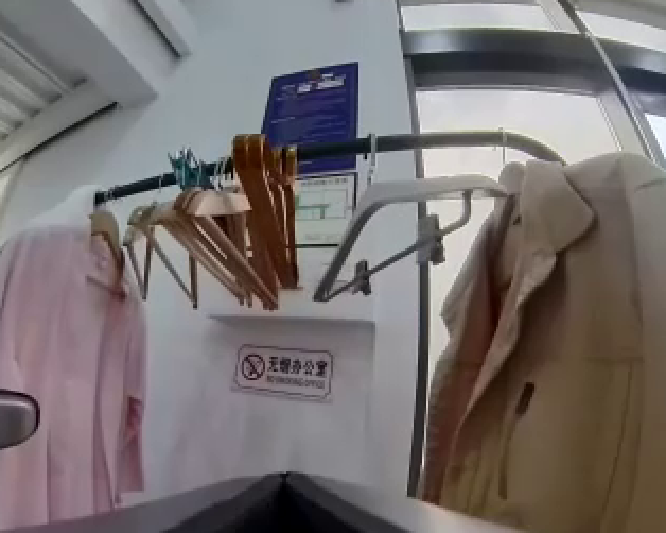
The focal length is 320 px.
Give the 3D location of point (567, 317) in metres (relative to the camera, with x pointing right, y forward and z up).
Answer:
(0.197, 0.243, -0.036)

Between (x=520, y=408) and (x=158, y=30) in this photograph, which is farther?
(x=158, y=30)

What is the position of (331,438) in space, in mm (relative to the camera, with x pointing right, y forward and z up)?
(6, 635, -371)

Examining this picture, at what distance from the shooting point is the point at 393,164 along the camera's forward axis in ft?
2.786

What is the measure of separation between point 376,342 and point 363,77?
834mm

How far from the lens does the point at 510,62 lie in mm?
1307

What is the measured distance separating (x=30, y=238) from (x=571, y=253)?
25.33 inches

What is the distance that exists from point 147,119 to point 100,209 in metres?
0.892

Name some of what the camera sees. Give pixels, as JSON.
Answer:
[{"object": "white hanger", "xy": [416, 215]}]

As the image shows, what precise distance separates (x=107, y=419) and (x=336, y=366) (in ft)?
1.727

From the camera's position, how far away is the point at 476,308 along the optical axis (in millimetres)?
433

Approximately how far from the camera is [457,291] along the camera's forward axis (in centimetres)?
46.7

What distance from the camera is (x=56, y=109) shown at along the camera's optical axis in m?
1.560

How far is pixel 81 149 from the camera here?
138.4 centimetres

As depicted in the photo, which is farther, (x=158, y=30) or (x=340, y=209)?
(x=158, y=30)

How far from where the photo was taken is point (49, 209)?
129.4 centimetres

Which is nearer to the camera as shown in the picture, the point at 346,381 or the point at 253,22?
the point at 346,381

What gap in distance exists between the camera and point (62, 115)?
59.84 inches
